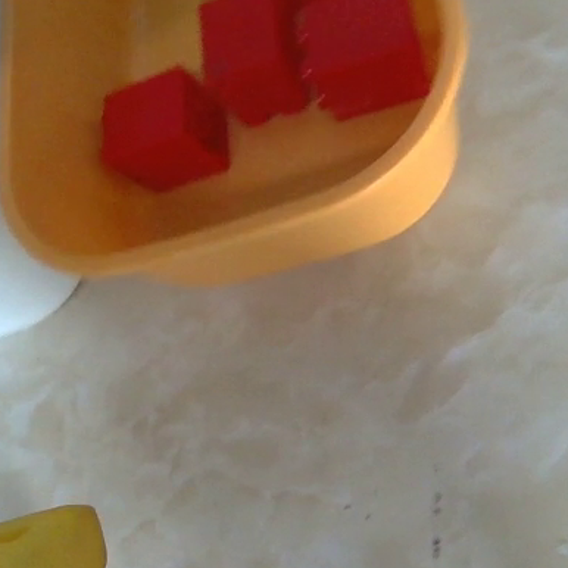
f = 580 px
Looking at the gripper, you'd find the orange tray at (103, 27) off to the left in this shot.
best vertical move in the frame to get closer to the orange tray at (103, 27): up
